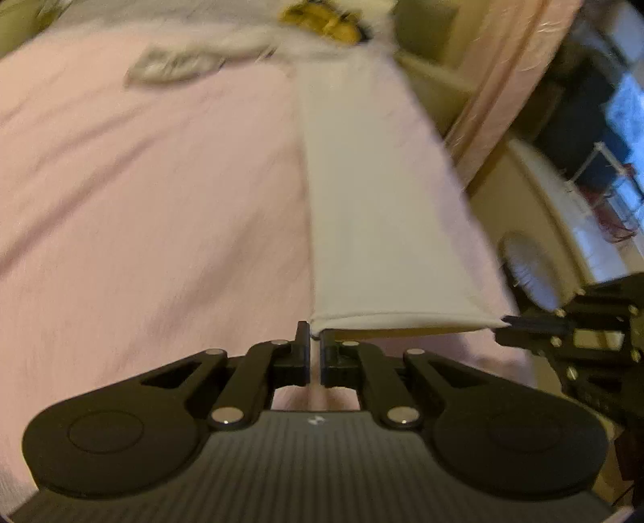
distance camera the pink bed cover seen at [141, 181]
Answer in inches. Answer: ~9.2 inches
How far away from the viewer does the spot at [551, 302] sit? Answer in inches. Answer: ~24.5 inches
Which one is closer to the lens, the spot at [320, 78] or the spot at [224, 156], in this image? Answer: the spot at [224, 156]
